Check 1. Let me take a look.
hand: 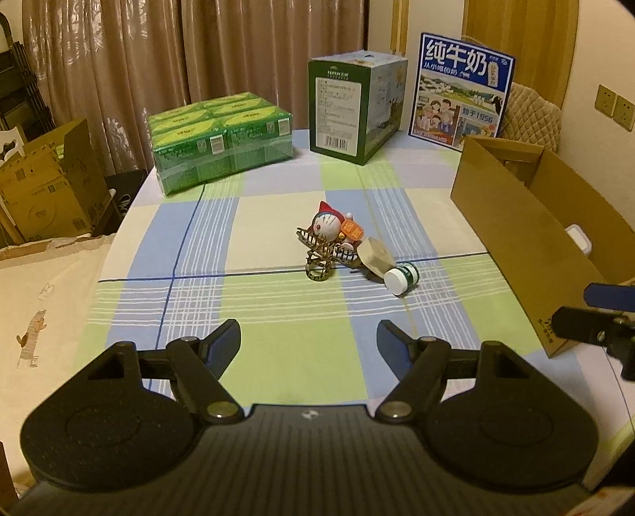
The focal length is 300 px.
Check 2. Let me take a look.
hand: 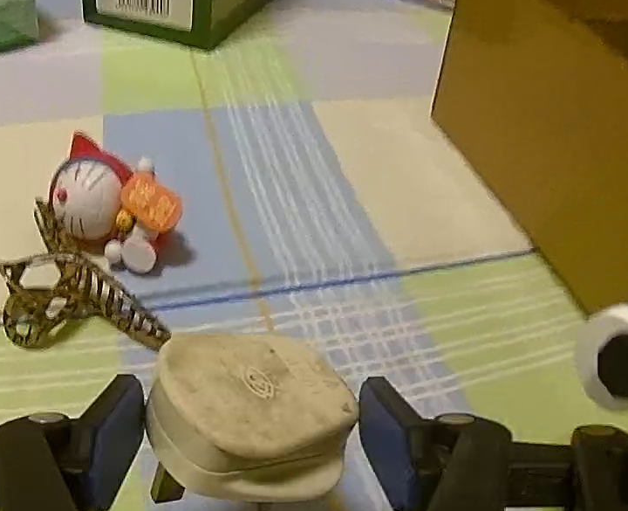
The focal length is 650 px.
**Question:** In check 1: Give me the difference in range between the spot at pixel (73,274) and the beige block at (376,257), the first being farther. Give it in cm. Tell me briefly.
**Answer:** Something like 37.5 cm.

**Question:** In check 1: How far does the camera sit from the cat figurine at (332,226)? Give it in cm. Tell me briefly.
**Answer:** 38.0 cm or so.

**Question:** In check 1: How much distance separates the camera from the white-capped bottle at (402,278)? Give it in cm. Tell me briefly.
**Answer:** Looks like 32.8 cm.

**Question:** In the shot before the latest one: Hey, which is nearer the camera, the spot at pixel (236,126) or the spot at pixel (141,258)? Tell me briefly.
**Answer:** Closer: the spot at pixel (141,258)

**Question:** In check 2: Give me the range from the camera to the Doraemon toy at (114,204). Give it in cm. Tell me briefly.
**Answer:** The Doraemon toy at (114,204) sits about 30.0 cm away.

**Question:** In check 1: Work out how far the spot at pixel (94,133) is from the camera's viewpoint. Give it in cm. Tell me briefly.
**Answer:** Approximately 125.3 cm.

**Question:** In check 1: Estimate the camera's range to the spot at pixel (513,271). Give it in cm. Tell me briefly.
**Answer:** Roughly 33.7 cm.

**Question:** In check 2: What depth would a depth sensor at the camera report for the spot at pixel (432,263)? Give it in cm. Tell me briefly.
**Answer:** 35.1 cm or so.

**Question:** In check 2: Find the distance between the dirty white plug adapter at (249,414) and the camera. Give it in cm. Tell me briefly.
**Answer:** 14.0 cm.

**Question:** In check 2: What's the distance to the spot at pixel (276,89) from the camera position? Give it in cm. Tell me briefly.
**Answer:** Somewhere near 46.5 cm.

